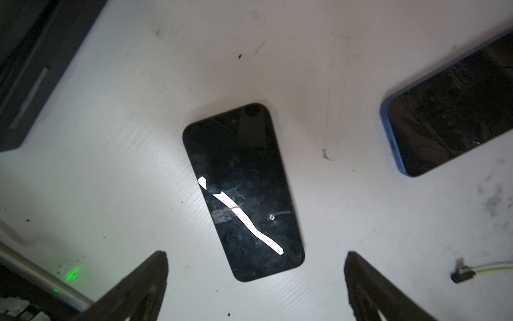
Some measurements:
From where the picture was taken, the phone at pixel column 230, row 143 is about 14.2 cm away.
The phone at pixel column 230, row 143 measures 7.0 cm across.
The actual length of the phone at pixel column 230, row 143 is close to 14.6 cm.
